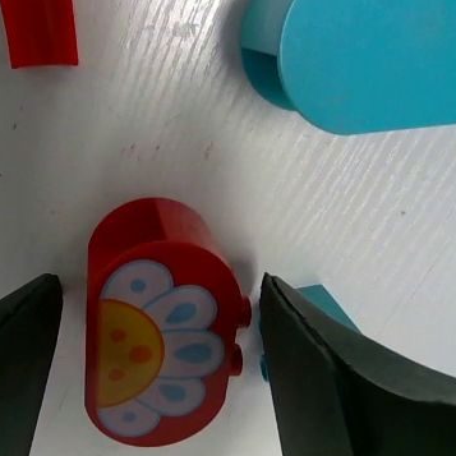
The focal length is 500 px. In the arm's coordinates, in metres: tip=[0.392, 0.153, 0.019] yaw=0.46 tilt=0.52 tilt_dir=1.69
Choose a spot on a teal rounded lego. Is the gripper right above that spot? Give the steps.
Teal rounded lego: at (417, 27)
Where the gripper would land: (159, 285)
Gap right in the image ≈ 0.051 m
Gap up in the image ≈ 0.073 m
Image right, in the arm's axes = (cos(yaw), sin(yaw)) = (cos(0.46), sin(0.46)) = (0.896, 0.444)
Image up, in the arm's axes = (-sin(yaw), cos(yaw)) = (-0.444, 0.896)
Move = gap right × image right + gap up × image up = 0.051 × (0.896, 0.444) + 0.073 × (-0.444, 0.896) = (0.013, 0.088) m
Goal = tip + move = (0.392, 0.153) + (0.013, 0.088) = (0.405, 0.241) m
Distance to move = √(0.013² + 0.088²) = 0.089 m
Lined up (within 0.02 m)? 0.089 ≥ 0.02, so no
